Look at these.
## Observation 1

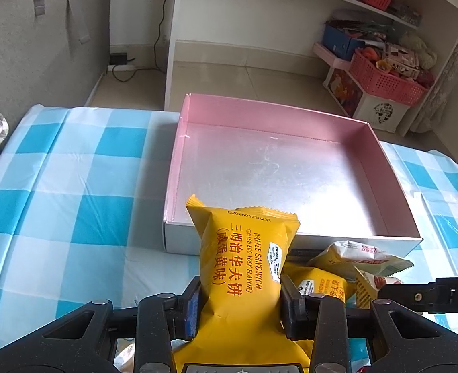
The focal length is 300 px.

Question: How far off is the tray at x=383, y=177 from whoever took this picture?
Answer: Close to 13.5 in.

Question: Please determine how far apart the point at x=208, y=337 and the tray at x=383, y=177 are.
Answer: About 12.7 in.

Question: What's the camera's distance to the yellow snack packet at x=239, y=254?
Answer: It's 5.2 in away.

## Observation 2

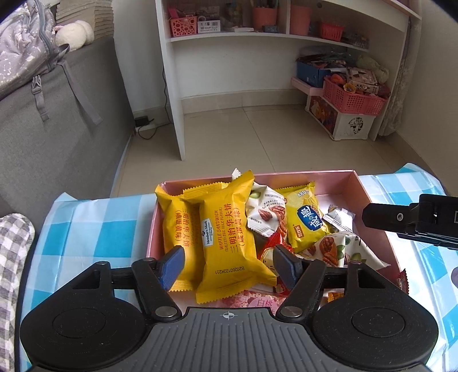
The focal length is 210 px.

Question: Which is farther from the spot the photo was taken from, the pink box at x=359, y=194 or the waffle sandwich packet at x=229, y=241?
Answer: The pink box is more distant.

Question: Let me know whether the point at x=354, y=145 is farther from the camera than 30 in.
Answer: Yep

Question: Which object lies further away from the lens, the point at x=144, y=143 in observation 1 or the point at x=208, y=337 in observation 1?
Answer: The point at x=144, y=143 in observation 1.

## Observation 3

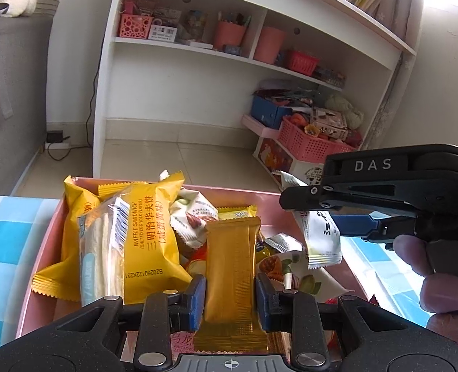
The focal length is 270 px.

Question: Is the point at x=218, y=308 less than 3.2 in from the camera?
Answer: Nope

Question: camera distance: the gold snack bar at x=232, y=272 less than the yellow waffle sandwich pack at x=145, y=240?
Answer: Yep

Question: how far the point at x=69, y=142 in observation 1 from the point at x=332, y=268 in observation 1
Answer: 12.6 in

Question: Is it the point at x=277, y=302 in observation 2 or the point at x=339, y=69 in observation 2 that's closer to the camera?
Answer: The point at x=277, y=302 in observation 2, I think.

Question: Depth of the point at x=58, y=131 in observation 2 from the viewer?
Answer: I'd estimate 14.3 in.

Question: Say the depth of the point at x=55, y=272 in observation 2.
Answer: The camera is 8.2 in from the point at x=55, y=272 in observation 2.

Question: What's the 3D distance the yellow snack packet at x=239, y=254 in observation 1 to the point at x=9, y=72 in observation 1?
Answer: Roughly 18.3 in in a straight line.

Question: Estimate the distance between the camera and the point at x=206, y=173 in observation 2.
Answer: I'd say 31.1 in.

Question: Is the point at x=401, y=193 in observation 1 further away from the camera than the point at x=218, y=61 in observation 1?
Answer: Nope

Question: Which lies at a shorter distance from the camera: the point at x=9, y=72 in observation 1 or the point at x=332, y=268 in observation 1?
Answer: The point at x=332, y=268 in observation 1 is nearer the lens.

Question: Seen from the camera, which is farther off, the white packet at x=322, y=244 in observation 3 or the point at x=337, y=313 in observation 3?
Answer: That would be the white packet at x=322, y=244 in observation 3.

